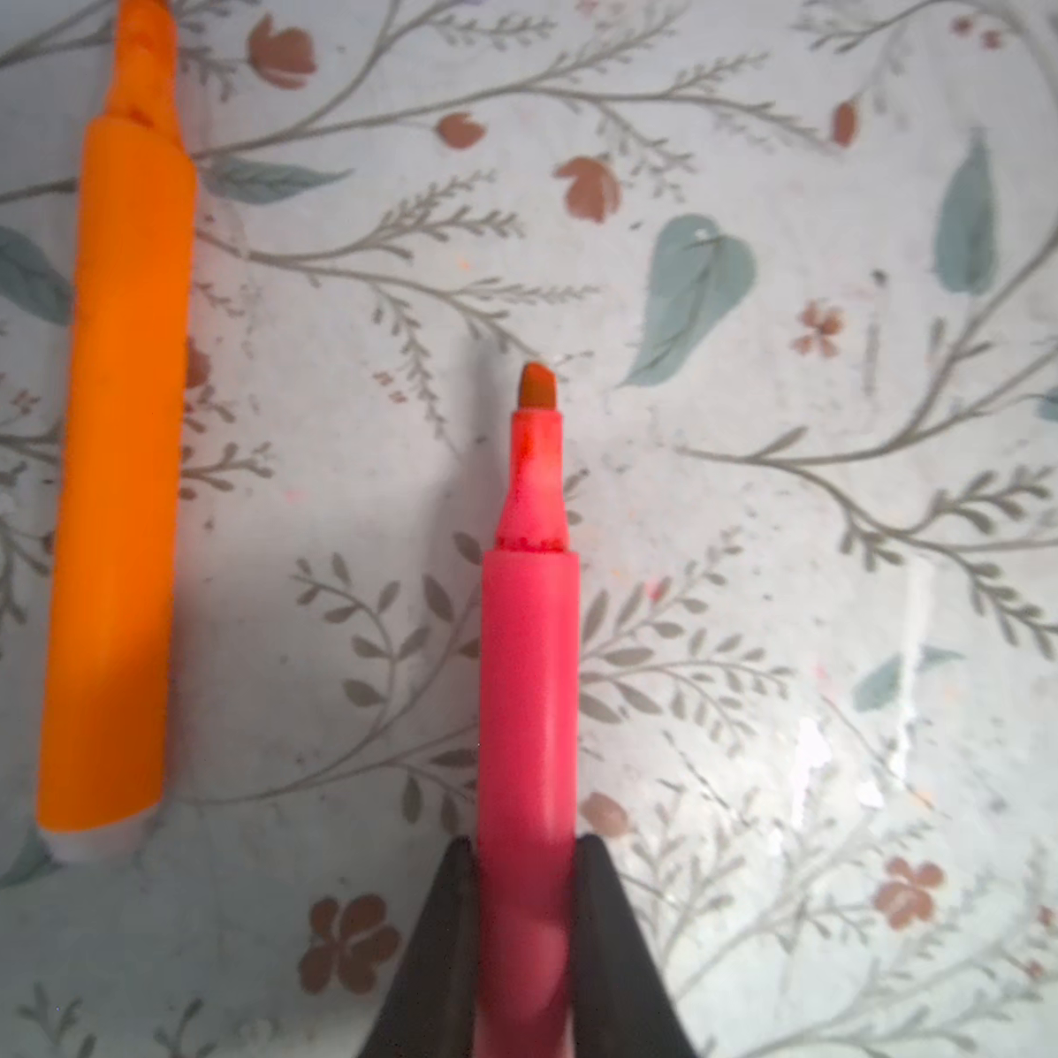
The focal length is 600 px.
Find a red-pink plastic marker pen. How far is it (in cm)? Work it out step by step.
Position in the image: (529, 598)
Edge pixels: (479, 710), (576, 713)
Span in the image = √((576 - 479)² + (713 - 710)²) = 97 px
Real span ≈ 1.4 cm
Distance from the camera = focal length · real span / span in the image = 600 · 1.4 / 97 = 8.7 cm
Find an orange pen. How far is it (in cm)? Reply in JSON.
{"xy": [110, 594], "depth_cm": 8.4}
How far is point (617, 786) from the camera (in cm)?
10.7
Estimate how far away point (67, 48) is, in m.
0.096
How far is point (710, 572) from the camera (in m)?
0.110
